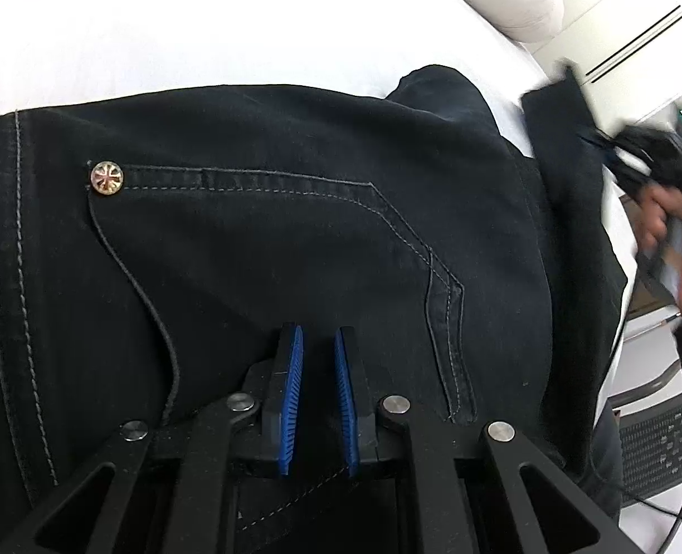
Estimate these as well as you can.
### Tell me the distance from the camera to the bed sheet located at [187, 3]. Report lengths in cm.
15

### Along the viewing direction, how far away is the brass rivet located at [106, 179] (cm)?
8

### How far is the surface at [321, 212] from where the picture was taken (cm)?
13

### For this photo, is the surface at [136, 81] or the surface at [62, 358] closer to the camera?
surface at [62, 358]

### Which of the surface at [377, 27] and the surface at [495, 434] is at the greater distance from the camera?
surface at [377, 27]

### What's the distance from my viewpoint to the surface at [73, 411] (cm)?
6

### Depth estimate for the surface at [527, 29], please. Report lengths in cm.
89

